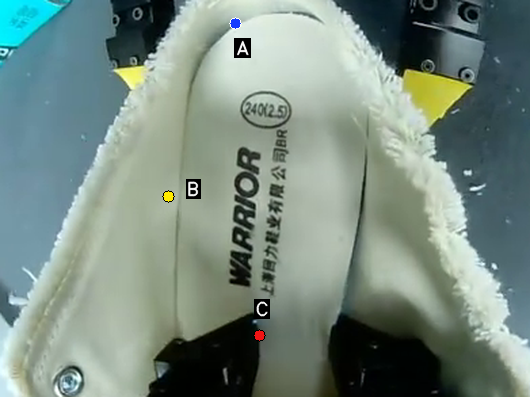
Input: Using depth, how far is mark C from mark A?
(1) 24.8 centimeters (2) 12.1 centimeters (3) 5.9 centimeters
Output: 2
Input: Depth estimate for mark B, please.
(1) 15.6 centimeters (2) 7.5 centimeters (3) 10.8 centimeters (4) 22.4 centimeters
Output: 3
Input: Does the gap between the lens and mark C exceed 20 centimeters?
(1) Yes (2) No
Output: 2
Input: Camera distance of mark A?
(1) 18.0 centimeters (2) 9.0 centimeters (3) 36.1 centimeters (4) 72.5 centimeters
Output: 2
